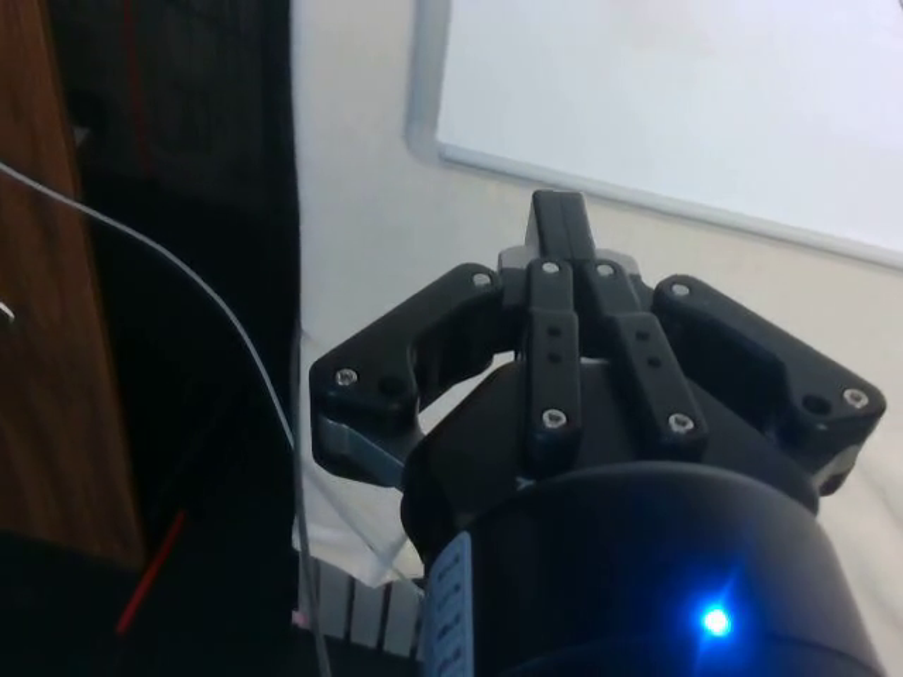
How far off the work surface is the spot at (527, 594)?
16.8 in
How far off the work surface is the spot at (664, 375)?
14.8 in
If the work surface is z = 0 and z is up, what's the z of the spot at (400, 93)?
0.0 in
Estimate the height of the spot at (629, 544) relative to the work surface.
16.6 in
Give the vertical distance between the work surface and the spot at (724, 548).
16.5 in
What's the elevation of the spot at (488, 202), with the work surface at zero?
0.0 in
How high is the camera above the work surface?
19.4 in
